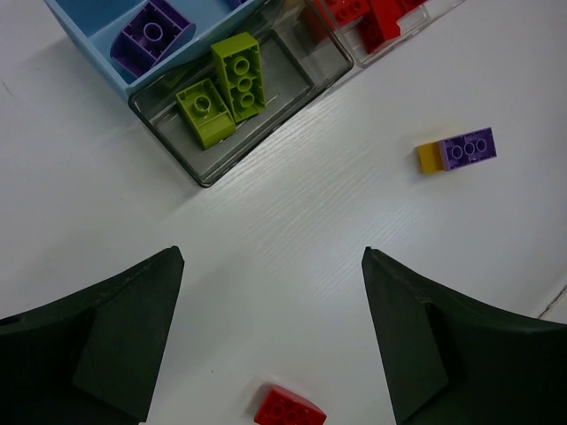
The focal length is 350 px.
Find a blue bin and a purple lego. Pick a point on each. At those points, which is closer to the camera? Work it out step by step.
Blue bin: at (91, 22), depth: about 26.5 cm
Purple lego: at (465, 150), depth: about 34.6 cm
Compare the depths: 26.5 < 34.6
Closer: blue bin
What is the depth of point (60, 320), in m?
0.075
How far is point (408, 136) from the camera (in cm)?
37.2
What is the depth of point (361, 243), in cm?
35.6
